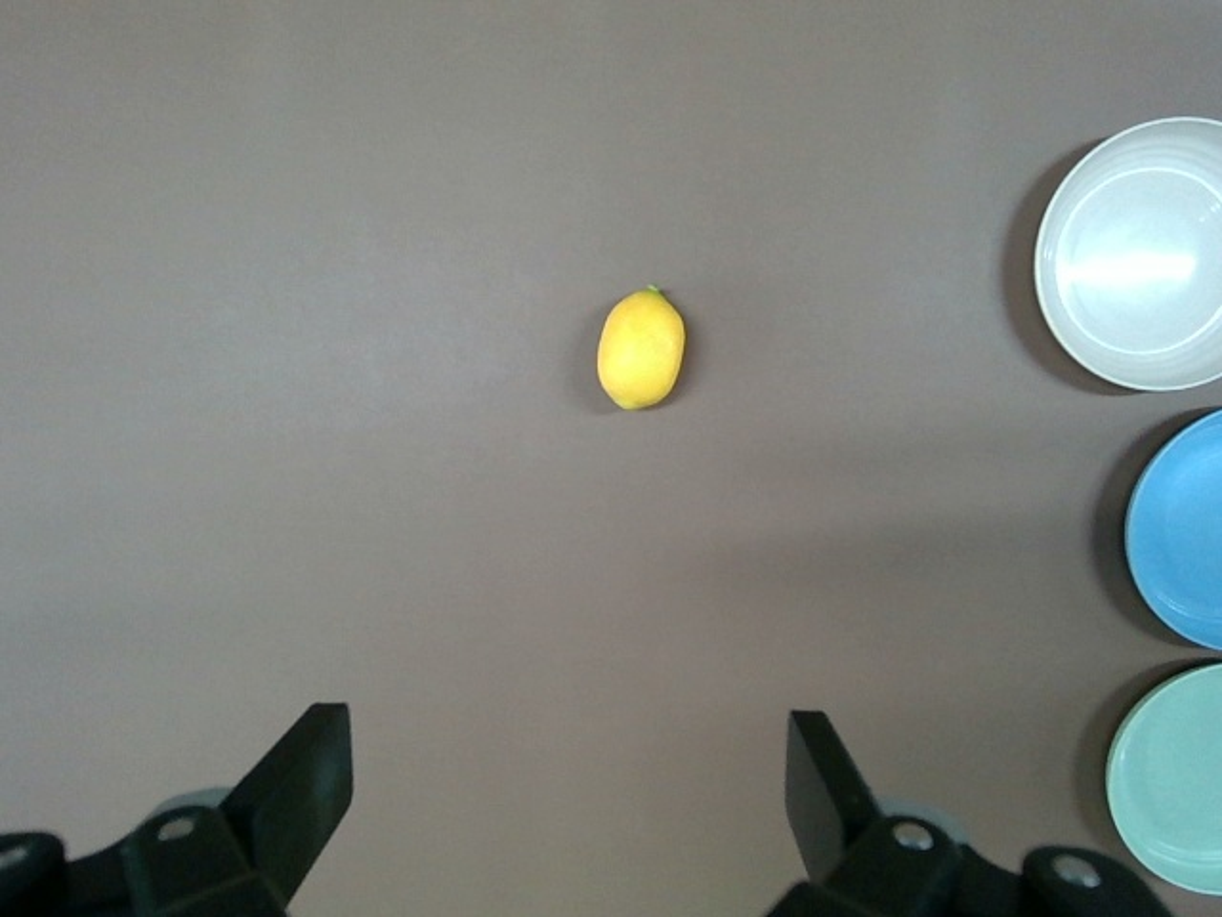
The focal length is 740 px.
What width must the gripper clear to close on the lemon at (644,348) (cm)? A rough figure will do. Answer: It measures about 6 cm.
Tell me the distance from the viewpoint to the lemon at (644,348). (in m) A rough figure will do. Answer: The camera is 0.53 m from the lemon at (644,348).
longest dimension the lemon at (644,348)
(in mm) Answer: It comes to about 91 mm.
